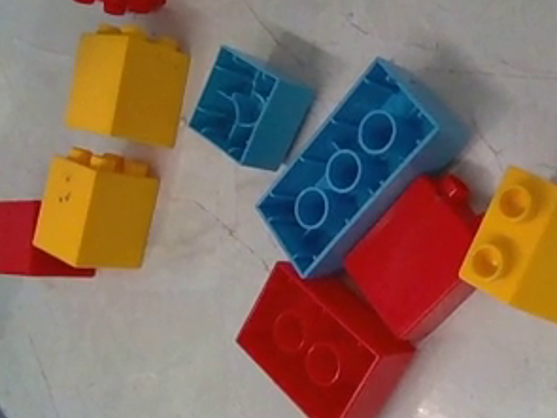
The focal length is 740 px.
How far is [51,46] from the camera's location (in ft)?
1.230

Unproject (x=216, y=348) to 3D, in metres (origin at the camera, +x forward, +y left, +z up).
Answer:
(0.283, 0.023, -0.053)

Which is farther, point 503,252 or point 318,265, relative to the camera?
point 318,265

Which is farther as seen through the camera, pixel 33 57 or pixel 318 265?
pixel 33 57

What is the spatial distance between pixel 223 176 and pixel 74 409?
0.133 meters

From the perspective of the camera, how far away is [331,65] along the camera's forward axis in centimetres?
25.8

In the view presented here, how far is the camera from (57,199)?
302 millimetres

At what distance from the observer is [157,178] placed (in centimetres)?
31.3

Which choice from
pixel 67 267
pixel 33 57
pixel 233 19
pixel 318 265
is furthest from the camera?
pixel 33 57

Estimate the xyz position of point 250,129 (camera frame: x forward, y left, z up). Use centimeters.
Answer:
(26.6, 1.0, 2.8)

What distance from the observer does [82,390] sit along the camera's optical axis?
33.5 centimetres

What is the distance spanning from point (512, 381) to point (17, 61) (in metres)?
0.302

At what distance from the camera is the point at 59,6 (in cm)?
37.4

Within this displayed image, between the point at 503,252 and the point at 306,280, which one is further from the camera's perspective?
the point at 306,280

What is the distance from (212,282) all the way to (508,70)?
137 millimetres

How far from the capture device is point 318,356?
0.735 ft

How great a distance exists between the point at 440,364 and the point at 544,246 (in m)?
0.061

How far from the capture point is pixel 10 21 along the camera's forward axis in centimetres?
40.3

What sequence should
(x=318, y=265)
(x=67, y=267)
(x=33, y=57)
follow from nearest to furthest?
(x=318, y=265)
(x=67, y=267)
(x=33, y=57)

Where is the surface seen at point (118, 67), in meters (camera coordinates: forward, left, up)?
(0.285, 0.060, 0.053)

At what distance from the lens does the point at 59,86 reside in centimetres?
36.7

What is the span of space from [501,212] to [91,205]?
168 mm

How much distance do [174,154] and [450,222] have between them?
0.457 feet
